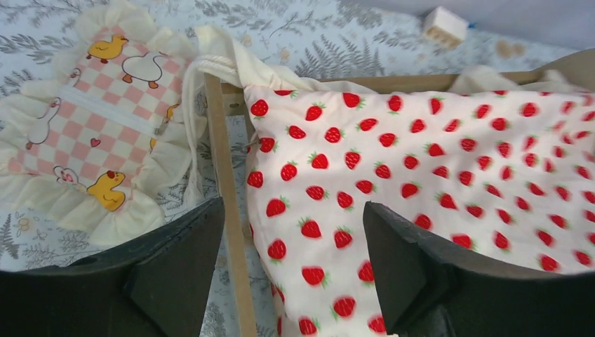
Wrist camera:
camera depth of the cream frill seen at 133,222: 324 millimeters
shallower of the footboard rail seen at 223,162 and the small pale wooden block seen at 445,26: The footboard rail
nearest pick (pixel 139,244, pixel 354,102): Pixel 139,244
lens-to-pixel 123,203 distance: 318 millimeters
pixel 439,269/pixel 135,149 closer to camera: Pixel 439,269
deeper of pixel 187,102 and pixel 459,229: Pixel 187,102
